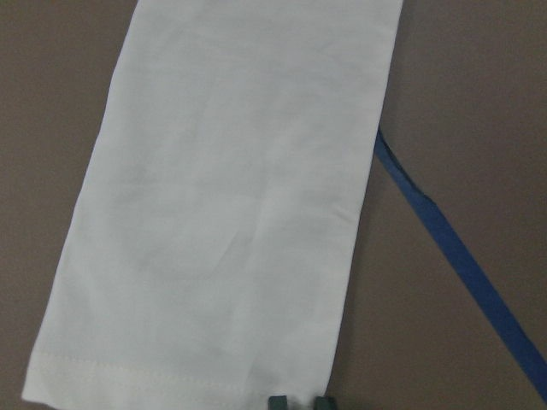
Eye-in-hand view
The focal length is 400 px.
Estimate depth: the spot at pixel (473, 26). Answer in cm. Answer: Around 19.8 cm.
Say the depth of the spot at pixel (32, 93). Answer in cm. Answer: Around 19.2 cm.
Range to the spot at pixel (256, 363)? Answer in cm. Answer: Around 15.8 cm.
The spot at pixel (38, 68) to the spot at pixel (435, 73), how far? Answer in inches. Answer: Around 7.7 in.
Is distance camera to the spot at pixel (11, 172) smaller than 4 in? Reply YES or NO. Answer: NO.
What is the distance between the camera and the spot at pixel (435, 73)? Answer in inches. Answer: Around 7.6 in.
